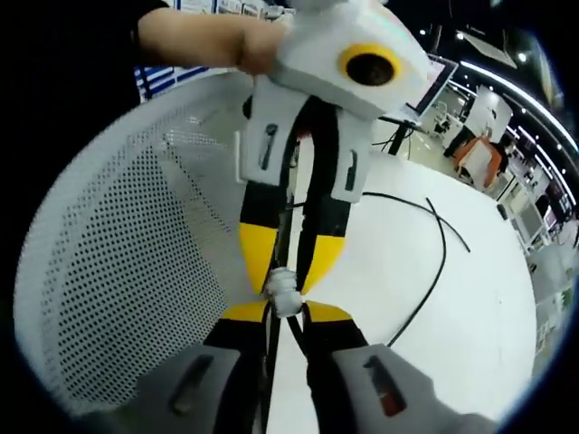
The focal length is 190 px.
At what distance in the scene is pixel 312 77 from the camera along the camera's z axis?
73mm

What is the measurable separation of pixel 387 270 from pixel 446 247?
0.201 meters

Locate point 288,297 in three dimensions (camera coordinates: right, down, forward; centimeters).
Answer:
(-0.1, 4.6, 10.7)

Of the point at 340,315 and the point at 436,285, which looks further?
the point at 436,285

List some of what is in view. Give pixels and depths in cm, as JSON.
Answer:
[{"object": "long curve", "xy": [443, 258], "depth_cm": 30.4}, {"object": "gland", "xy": [281, 295], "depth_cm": 10.8}]

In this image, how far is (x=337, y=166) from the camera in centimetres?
10.6

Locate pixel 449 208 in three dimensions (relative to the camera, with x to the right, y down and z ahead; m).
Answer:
(0.462, -0.033, 0.414)

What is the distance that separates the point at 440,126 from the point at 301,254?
5.253 metres

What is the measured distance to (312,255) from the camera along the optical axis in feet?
0.368

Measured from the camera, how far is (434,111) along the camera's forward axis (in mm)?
3533

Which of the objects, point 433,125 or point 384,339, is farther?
point 433,125

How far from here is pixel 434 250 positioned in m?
0.314

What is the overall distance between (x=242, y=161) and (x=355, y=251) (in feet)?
0.839

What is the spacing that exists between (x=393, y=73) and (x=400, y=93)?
0.016 metres

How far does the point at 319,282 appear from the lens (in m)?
0.257

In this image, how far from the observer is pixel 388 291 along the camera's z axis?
0.256 m

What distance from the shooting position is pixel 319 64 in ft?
0.210
